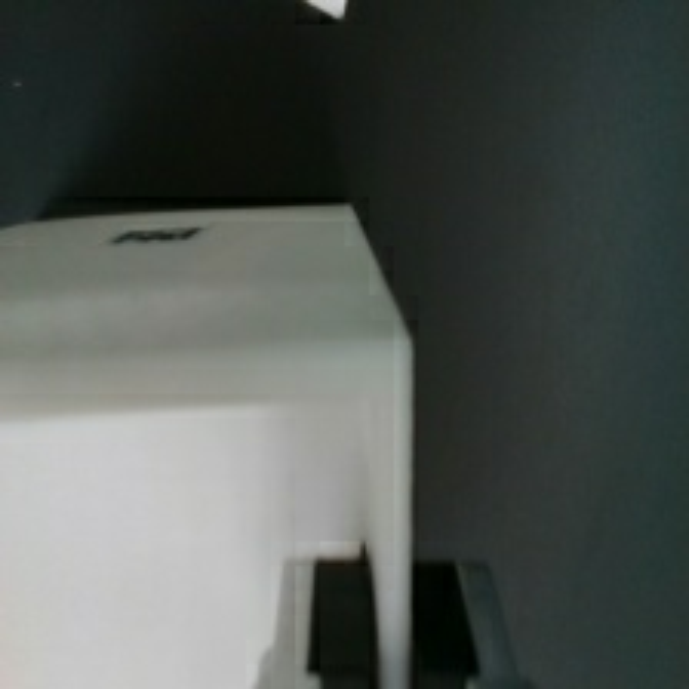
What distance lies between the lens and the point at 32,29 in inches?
6.43

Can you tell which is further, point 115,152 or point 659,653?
point 659,653

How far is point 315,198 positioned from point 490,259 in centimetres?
6.7

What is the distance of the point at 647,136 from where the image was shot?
0.596ft

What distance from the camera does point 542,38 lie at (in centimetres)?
17.5

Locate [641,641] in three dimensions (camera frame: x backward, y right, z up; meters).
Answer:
(-0.209, 0.125, -0.073)

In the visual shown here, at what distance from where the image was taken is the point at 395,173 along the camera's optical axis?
0.177 m

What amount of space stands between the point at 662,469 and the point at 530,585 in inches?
2.35

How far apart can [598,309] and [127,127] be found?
0.583 ft

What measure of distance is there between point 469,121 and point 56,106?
0.144 metres

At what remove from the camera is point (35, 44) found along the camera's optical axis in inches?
6.46

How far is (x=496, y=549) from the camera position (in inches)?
7.85

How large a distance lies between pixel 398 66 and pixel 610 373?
108 millimetres

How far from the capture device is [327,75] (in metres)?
0.171

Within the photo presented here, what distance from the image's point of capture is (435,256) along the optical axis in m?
0.182

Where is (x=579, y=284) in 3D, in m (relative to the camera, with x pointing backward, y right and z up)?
(-0.187, 0.088, 0.012)

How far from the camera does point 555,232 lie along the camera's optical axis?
0.603ft

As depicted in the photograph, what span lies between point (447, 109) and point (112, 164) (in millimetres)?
119

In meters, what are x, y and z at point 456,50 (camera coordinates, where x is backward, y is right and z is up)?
(-0.173, 0.038, 0.058)
